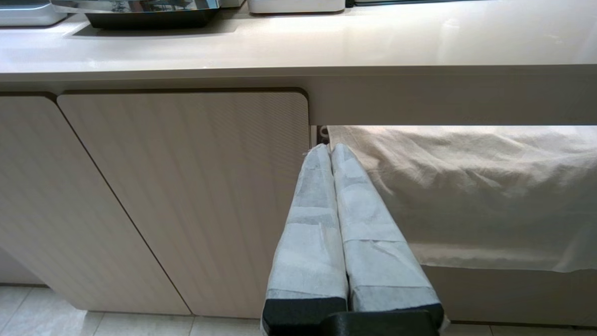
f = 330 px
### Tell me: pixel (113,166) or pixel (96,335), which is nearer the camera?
pixel (113,166)

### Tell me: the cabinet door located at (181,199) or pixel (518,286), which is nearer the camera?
cabinet door located at (181,199)

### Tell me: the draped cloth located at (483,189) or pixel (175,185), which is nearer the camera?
pixel (175,185)

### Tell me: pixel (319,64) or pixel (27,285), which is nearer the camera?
pixel (319,64)

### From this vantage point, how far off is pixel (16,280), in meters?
1.267

